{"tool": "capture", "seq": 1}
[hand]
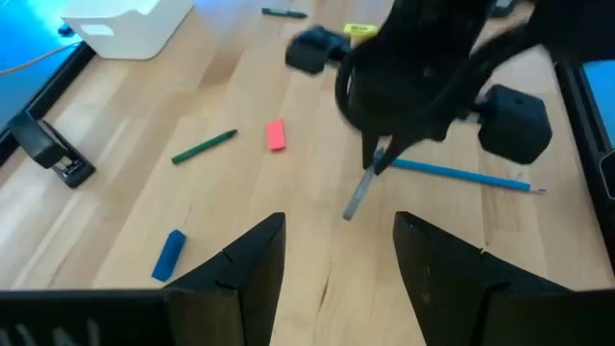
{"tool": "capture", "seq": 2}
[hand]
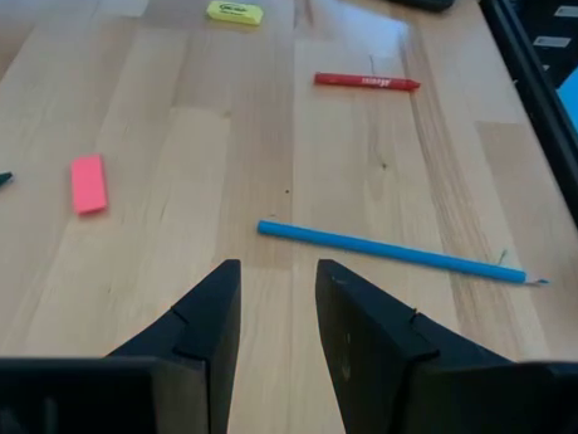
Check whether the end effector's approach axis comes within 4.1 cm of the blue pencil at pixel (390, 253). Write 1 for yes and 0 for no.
0
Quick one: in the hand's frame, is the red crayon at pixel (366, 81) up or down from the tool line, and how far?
Up: 4.3 cm.
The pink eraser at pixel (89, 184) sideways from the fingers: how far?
Left: 11.2 cm.
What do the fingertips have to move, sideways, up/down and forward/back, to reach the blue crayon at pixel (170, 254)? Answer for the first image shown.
Left: 15.0 cm, then down: 12.3 cm, then forward: 16.7 cm.
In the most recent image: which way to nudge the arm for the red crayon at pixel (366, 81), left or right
Right.
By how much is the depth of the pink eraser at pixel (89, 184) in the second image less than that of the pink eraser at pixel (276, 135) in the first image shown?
11.6 cm.
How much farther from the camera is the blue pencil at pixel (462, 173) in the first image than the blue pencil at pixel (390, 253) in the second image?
7.4 cm.
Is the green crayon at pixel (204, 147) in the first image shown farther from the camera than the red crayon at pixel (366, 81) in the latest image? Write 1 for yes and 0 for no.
1
